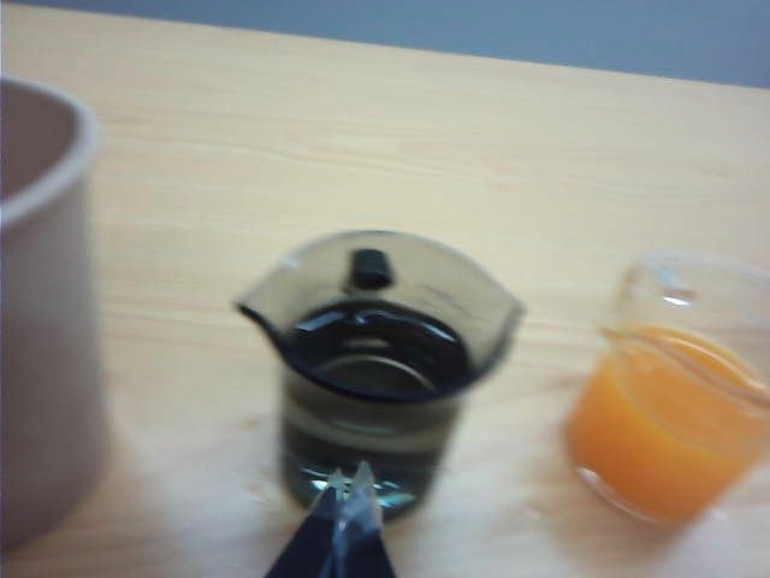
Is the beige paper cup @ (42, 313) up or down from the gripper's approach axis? Up
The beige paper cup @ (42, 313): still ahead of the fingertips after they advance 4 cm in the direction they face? No
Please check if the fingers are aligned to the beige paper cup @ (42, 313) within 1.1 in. No
